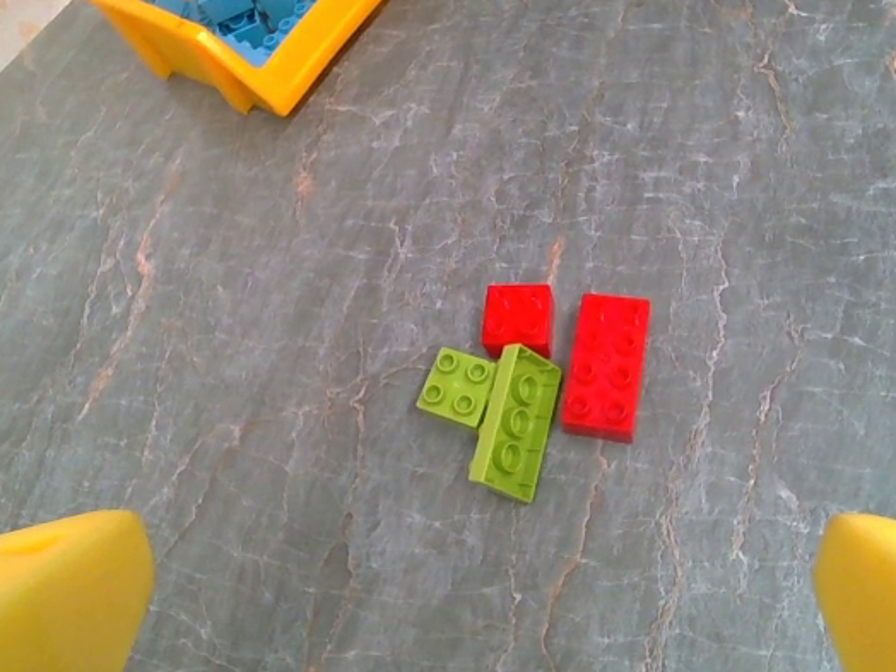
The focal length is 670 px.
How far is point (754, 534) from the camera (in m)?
0.274
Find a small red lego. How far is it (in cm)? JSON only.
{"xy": [611, 330], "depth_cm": 30.8}
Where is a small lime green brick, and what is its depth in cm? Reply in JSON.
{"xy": [459, 382], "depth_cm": 31.5}
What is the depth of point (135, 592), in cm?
9.2
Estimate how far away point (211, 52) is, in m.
0.391
